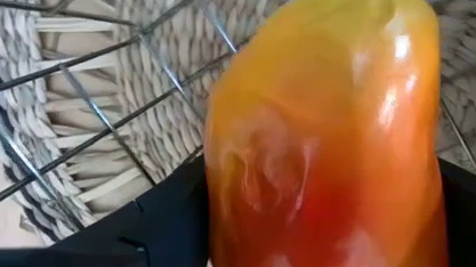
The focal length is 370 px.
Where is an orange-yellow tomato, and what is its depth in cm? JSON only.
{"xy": [329, 232], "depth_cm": 7.2}
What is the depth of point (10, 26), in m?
0.155
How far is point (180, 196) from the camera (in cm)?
7.7
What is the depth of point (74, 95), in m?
0.163
